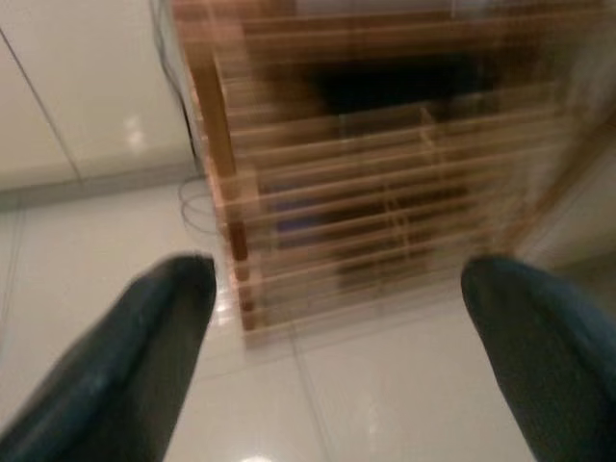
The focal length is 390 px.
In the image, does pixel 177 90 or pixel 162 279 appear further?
pixel 177 90

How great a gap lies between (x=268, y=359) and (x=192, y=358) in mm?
782

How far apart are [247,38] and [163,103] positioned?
556mm

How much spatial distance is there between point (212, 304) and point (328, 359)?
779mm

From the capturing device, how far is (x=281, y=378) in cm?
80.6

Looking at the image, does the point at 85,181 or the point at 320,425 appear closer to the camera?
the point at 320,425

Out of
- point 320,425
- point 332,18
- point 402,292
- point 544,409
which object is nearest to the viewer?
point 544,409

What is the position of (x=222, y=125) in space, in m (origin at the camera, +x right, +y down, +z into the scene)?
(-0.083, -0.098, 0.360)

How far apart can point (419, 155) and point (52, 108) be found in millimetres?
750

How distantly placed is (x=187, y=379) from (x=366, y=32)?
1.282 feet

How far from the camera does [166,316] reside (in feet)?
0.231

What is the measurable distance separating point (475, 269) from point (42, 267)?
1.091 m

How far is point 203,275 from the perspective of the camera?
0.298 ft

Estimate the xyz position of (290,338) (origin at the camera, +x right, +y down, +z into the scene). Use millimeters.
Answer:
(-49, 233, 854)

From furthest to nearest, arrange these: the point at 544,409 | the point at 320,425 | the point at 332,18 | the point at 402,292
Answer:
the point at 402,292, the point at 320,425, the point at 332,18, the point at 544,409

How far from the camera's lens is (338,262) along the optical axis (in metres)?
0.781

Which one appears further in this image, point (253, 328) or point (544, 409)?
point (253, 328)

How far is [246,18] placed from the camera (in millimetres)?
362

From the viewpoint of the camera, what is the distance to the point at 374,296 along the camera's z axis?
922 mm

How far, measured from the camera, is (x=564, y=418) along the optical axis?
66 millimetres

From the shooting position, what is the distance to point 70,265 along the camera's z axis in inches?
37.00

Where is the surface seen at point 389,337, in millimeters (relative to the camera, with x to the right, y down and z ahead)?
(170, 234, 868)

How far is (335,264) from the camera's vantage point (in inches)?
30.78
